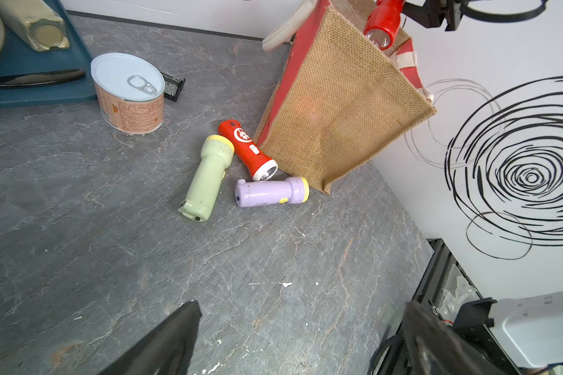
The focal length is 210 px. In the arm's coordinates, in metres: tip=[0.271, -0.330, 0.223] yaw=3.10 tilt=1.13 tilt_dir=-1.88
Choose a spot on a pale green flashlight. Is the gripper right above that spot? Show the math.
Pale green flashlight: pixel (218, 148)
Going straight down, the gripper lands at: (209, 328)
Offset right in the image ≈ -0.044 m, after correcting for the viewing angle (in raw pixels, the point is right of the landing spot)
Offset up in the image ≈ 0.210 m
Image right, in the arm's axes = (cos(yaw), sin(yaw)) = (cos(3.10), sin(3.10)) = (-0.999, 0.042)
Image up, in the arm's axes = (-sin(yaw), cos(yaw)) = (-0.042, -0.999)
Move = offset right × image right + offset up × image up = -0.044 × (-0.999, 0.042) + 0.210 × (-0.042, -0.999) = (0.035, -0.212) m
Target = tip + move = (0.271, -0.330) + (0.035, -0.212) = (0.306, -0.542) m
Distance to move = √(0.035² + (-0.212)²) = 0.215 m
Lined up (within 0.02 m)? 0.215 ≥ 0.02, so no
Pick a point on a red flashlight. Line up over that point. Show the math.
Red flashlight: pixel (382, 23)
Going straight down, the gripper lands at: (209, 328)
Offset right in the image ≈ 0.107 m
Offset up in the image ≈ 0.332 m
Image right, in the arm's axes = (cos(yaw), sin(yaw)) = (cos(3.10), sin(3.10)) = (-0.999, 0.042)
Image up, in the arm's axes = (-sin(yaw), cos(yaw)) = (-0.042, -0.999)
Move = offset right × image right + offset up × image up = 0.107 × (-0.999, 0.042) + 0.332 × (-0.042, -0.999) = (-0.121, -0.327) m
Target = tip + move = (0.271, -0.330) + (-0.121, -0.327) = (0.150, -0.657) m
Distance to move = √((-0.121)² + (-0.327)²) = 0.349 m
Lined up before moving (within 0.02 m)? 0.349 ≥ 0.02, so no
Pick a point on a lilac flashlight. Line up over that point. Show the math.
Lilac flashlight: pixel (258, 193)
Going straight down, the gripper lands at: (209, 328)
Offset right in the image ≈ 0.027 m
Offset up in the image ≈ 0.165 m
Image right, in the arm's axes = (cos(yaw), sin(yaw)) = (cos(3.10), sin(3.10)) = (-0.999, 0.042)
Image up, in the arm's axes = (-sin(yaw), cos(yaw)) = (-0.042, -0.999)
Move = offset right × image right + offset up × image up = 0.027 × (-0.999, 0.042) + 0.165 × (-0.042, -0.999) = (-0.034, -0.164) m
Target = tip + move = (0.271, -0.330) + (-0.034, -0.164) = (0.237, -0.494) m
Distance to move = √((-0.034)² + (-0.164)²) = 0.167 m
Lined up before moving (within 0.02 m)? 0.167 ≥ 0.02, so no
